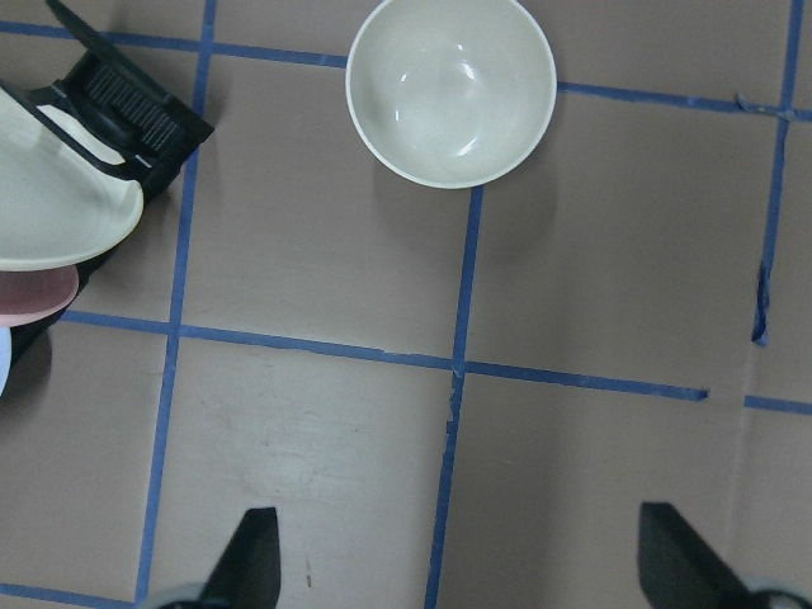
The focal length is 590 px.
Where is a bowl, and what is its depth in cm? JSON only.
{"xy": [449, 83], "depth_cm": 48.0}
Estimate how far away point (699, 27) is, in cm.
48.5
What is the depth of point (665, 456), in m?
0.485
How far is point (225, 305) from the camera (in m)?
0.493
